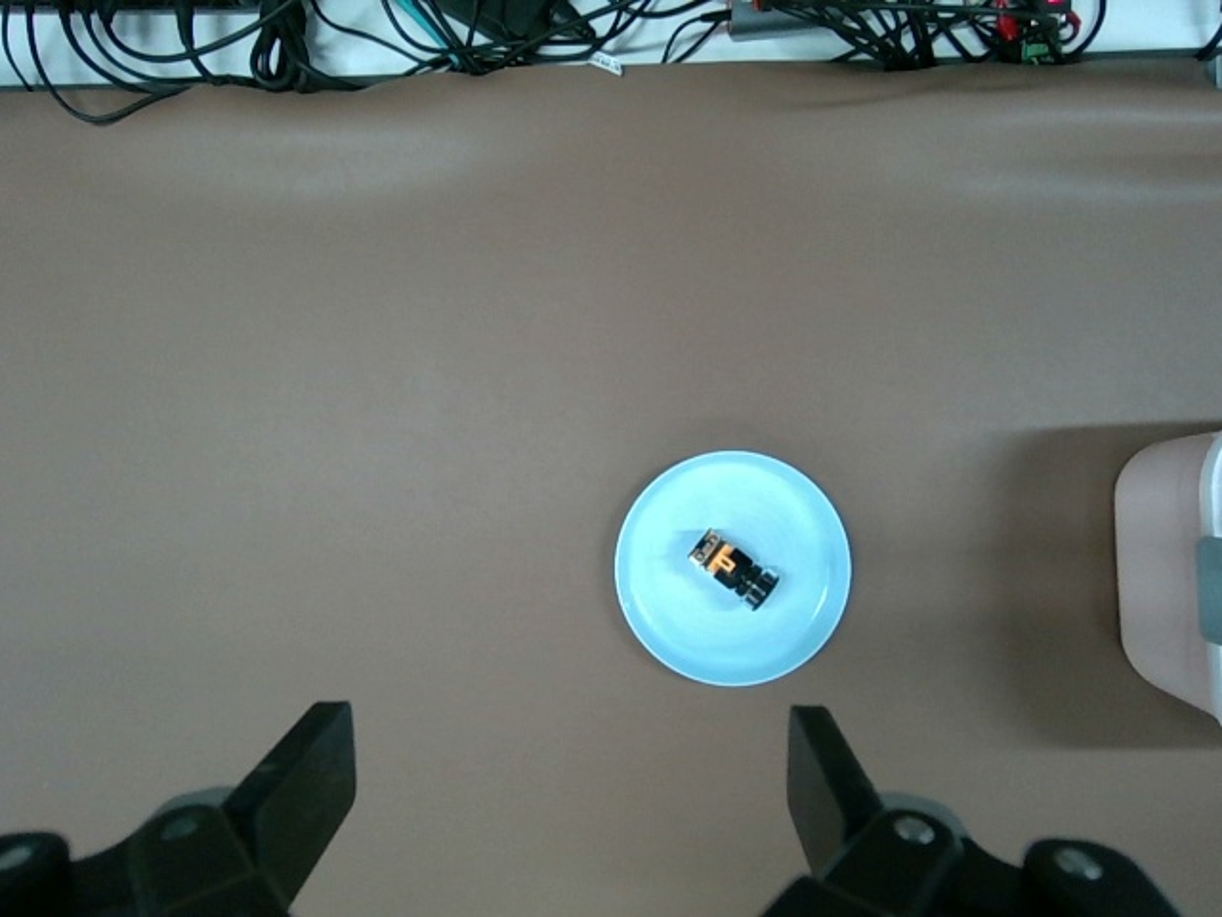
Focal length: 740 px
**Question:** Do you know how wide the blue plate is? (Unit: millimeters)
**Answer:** 186 mm

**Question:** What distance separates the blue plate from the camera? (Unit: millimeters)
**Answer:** 599 mm

